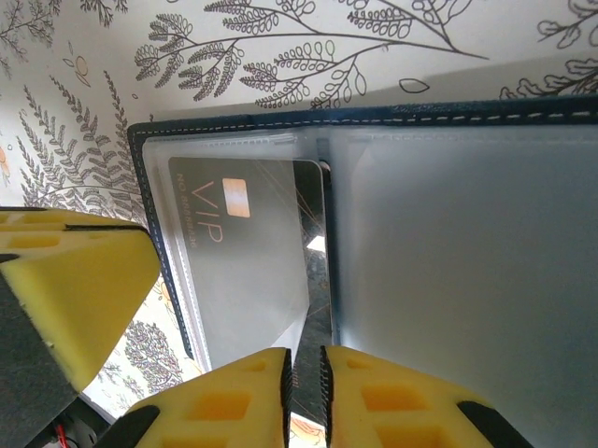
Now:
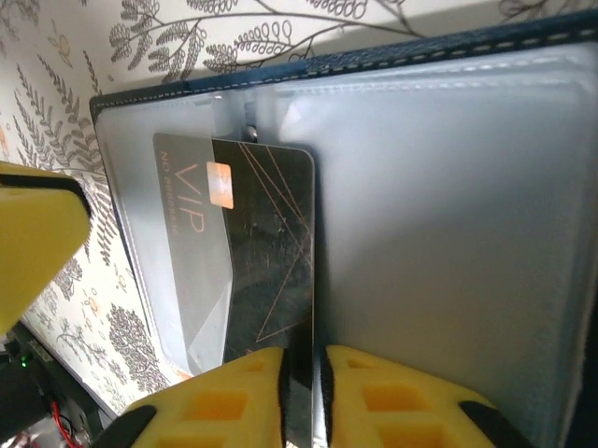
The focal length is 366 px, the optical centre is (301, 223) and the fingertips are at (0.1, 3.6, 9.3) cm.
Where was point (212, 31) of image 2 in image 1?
[250, 50]
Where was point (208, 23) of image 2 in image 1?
[246, 43]
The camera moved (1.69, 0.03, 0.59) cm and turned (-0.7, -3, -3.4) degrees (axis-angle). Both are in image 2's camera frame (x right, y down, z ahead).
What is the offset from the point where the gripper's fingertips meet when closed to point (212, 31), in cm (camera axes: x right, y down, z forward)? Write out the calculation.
In image 1: (250, 50)
Lens distortion: small
Without the rotation = (250, 50) rotated by (0.7, 3, 3.4) degrees = (280, 43)
Shift in x = 280 - 212 = 68 px
Pixels from centre = 280 - 301 = -21 px
Depth = (focal length · move right - pixels from centre · move ahead) / shift = (366 · 1.69 - (-21) · 0.59) / 68 = (618.54 - (-12.39)) / 68 = 630.93 / 68 = 9.3 cm
Right of the camera = (x - centre x) · depth / focal length = (212 - 301) · 9.3 / 366 = -2.3 cm
Down from the camera = (y - centre y) · depth / focal length = (31 - 223) · 9.3 / 366 = -4.9 cm
From the fingertips = (right, down, depth) - fingertips = (-2.3, -4.9, 9.3) - (0.1, 3.6, 9.3) = (-2.4, -8.5, 0.0) cm
If I closed now, would that point be between the fingertips? no
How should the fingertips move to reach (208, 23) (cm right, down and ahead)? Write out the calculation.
In image 1: (246, 43)
Lens distortion: small
Without the rotation = (246, 43) rotated by (0.7, 3, 3.4) degrees = (276, 36)
Shift in x = 276 - 208 = 68 px
Pixels from centre = 276 - 301 = -25 px
Depth = (focal length · move right - pixels from centre · move ahead) / shift = (366 · 1.69 - (-25) · 0.59) / 68 = (618.54 - (-14.75)) / 68 = 633.29 / 68 = 9.3 cm
Right of the camera = (x - centre x) · depth / focal length = (208 - 301) · 9.3 / 366 = -2.4 cm
Down from the camera = (y - centre y) · depth / focal length = (23 - 223) · 9.3 / 366 = -5.1 cm
From the fingertips = (right, down, depth) - fingertips = (-2.4, -5.1, 9.3) - (0.1, 3.6, 9.3) = (-2.5, -8.7, 0.0) cm
If I closed now, would that point be between the fingertips? no
